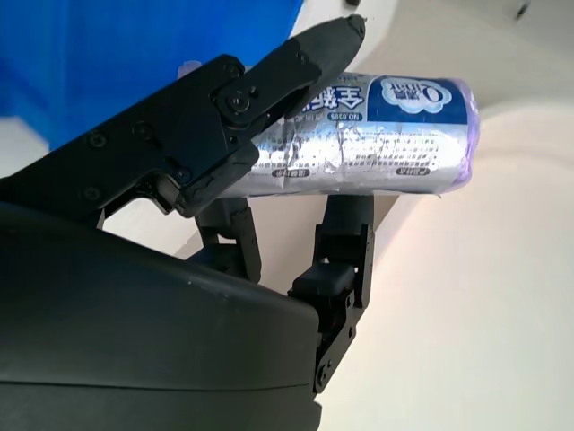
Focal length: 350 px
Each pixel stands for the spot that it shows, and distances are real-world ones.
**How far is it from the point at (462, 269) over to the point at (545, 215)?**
0.176 metres

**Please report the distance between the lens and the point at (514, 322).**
0.576 metres

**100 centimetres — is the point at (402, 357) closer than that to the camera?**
yes

